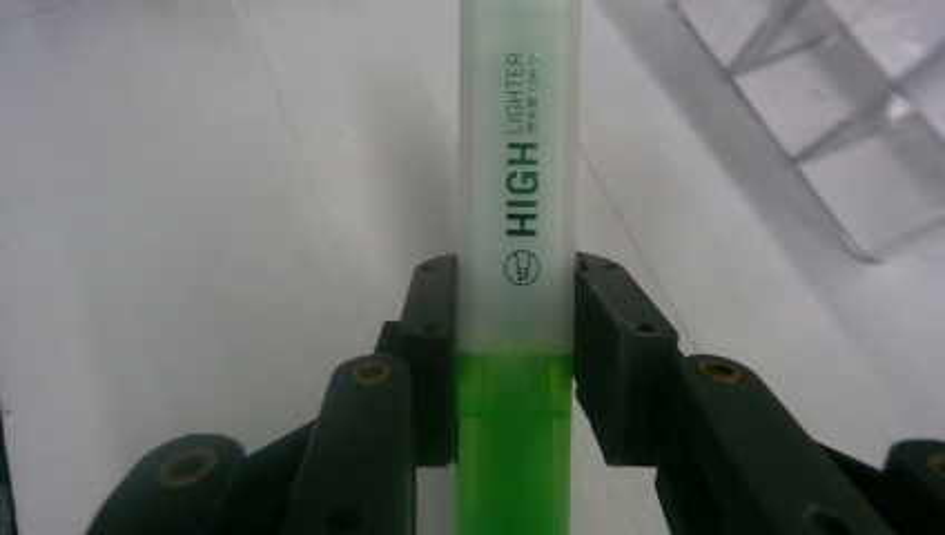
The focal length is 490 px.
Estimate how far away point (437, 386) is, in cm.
7.3
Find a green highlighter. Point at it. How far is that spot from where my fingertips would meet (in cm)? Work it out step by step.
Where the fingertips would meet: pixel (510, 295), depth ≈ 11.2 cm
Green highlighter: pixel (515, 32), depth ≈ 8.1 cm
Ahead = object depth − fingertip depth = 8.1 − 11.2 = -3.1 cm
Right of the fingertips ≈ -0.1 cm
Down from the fingertips ≈ -4.6 cm
Distance = √(ahead² + right² + down²) = √((-3.1)² + (-0.1)² + (-4.6)²) = 5.5 cm
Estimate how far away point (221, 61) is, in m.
0.18
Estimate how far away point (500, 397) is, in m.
0.08
